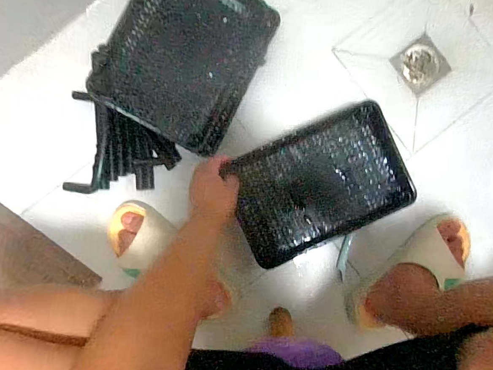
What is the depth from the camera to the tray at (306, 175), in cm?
65.2
